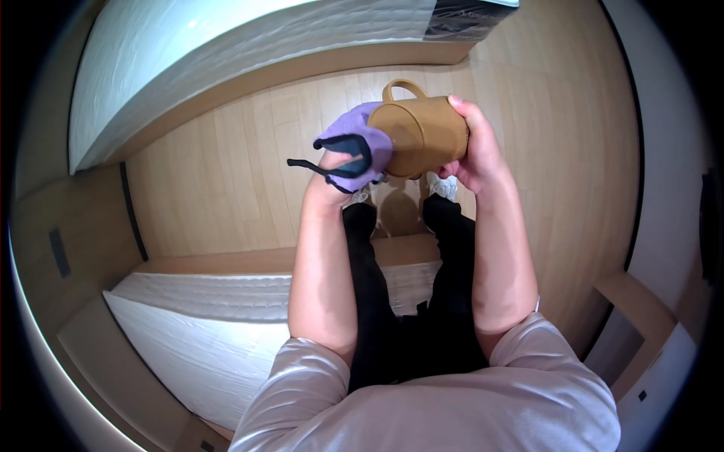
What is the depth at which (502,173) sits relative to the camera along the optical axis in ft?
0.761

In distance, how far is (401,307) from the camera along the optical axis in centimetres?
47.7

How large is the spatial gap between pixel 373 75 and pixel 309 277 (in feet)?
2.403

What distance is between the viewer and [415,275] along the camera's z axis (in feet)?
2.040

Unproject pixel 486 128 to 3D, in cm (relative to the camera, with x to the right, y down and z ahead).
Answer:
(13.2, -10.7, 21.2)

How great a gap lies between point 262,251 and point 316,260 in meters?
0.790

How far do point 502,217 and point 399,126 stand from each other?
0.557 ft

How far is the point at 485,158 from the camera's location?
0.740 ft

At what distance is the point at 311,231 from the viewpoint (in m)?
0.292

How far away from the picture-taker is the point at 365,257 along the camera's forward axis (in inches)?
20.10

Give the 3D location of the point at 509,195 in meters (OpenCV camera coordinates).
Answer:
(0.175, -0.038, 0.241)

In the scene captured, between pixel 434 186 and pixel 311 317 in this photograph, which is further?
pixel 434 186

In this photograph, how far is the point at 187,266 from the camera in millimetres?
1117

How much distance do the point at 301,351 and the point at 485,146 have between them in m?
0.345

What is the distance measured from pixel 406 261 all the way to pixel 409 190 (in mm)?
281

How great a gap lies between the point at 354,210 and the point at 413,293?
309 millimetres

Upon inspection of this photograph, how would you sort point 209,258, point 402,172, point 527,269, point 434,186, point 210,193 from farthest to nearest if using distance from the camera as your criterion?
point 209,258
point 210,193
point 434,186
point 527,269
point 402,172

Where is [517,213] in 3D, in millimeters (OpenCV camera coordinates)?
(190, -17, 245)

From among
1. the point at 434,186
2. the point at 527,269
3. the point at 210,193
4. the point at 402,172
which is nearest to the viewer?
the point at 402,172

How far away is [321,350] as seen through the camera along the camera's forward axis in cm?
29.0

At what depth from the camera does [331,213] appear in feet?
0.961

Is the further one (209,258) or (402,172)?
(209,258)
